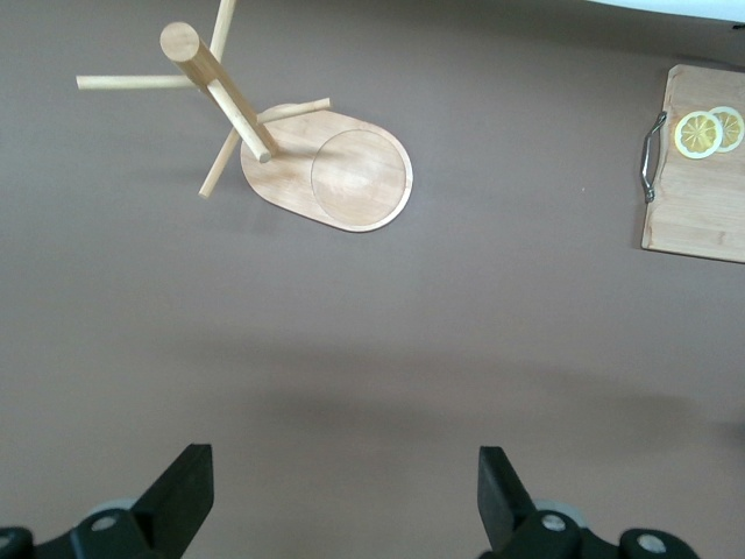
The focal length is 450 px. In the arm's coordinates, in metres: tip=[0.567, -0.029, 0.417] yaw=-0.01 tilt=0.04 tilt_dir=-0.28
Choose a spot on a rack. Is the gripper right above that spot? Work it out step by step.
Rack: pixel (227, 93)
Where the gripper would land: (356, 300)
Gap right in the picture ≈ -0.086 m
Gap up in the picture ≈ 0.183 m
Picture right, in the arm's axes = (cos(yaw), sin(yaw)) = (cos(-0.01), sin(-0.01)) = (1.000, -0.010)
Picture up, in the arm's axes = (-sin(yaw), cos(yaw)) = (0.010, 1.000)
Move = gap right · picture right + gap up · picture up = -0.086 · (1.000, -0.010) + 0.183 · (0.010, 1.000) = (-0.084, 0.184) m
Goal = tip + move = (0.567, -0.029) + (-0.084, 0.184) = (0.483, 0.155) m
Distance to move = √((-0.084)² + 0.184²) = 0.202 m
Lined up (within 0.02 m)? 0.202 ≥ 0.02, so no
